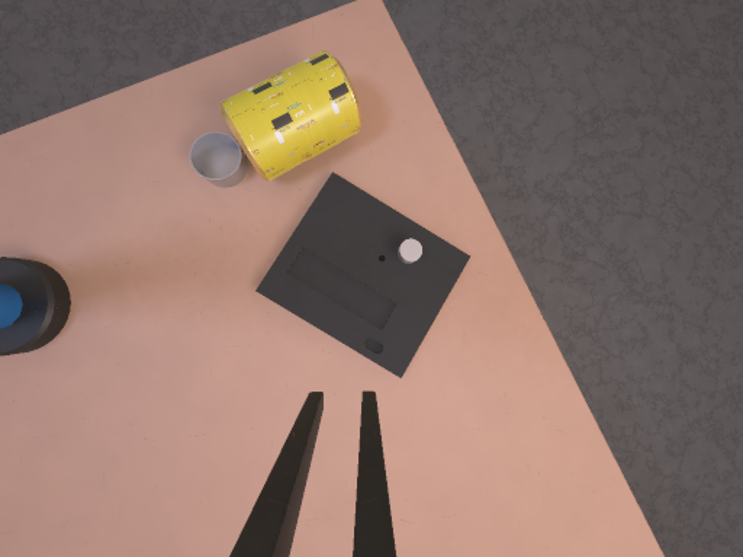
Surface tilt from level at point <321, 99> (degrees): 26
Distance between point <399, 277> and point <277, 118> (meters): 0.181
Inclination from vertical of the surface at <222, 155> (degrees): 90
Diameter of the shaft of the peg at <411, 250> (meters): 0.023
